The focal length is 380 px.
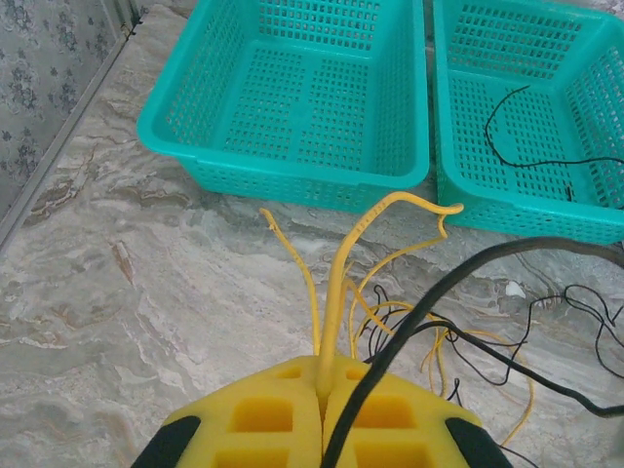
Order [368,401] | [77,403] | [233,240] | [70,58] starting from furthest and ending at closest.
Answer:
[70,58] → [233,240] → [77,403] → [368,401]

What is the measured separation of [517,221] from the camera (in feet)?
1.301

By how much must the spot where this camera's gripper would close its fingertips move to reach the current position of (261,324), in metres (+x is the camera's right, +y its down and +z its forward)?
(-0.053, 0.050, 0.270)

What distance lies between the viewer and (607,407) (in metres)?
0.354

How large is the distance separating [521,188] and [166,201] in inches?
16.66

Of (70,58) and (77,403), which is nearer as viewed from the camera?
(77,403)

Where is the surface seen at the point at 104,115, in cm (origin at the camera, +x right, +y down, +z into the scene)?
(-26.5, -14.9, 47.5)

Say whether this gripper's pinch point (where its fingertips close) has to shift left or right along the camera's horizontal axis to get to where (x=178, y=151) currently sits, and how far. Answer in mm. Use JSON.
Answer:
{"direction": "left", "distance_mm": 118}

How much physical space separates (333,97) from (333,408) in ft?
1.655

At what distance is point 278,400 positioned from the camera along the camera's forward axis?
72 mm

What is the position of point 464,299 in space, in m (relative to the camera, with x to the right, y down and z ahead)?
(0.153, 0.067, 0.395)

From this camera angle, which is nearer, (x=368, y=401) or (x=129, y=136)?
(x=368, y=401)

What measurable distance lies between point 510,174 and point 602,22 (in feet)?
0.811

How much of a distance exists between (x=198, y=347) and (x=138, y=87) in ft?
1.190

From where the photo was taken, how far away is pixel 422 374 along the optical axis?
0.354 metres

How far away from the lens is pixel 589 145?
49.4 cm

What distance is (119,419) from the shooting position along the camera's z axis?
0.312 metres

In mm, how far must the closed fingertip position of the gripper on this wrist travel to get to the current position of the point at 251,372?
270

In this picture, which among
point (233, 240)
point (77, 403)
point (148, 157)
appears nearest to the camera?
point (77, 403)

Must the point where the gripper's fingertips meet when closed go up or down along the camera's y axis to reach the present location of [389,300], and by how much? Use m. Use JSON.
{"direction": "down", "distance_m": 0.032}

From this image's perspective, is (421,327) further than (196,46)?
No

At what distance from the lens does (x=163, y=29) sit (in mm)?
572

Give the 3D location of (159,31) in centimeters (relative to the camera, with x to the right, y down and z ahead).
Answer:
(-23.6, -30.5, 56.8)

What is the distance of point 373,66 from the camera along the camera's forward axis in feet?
1.828

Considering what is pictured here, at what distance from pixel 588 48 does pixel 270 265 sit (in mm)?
530

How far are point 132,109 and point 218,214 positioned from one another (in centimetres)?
19.9

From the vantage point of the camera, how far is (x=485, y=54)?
1.832ft
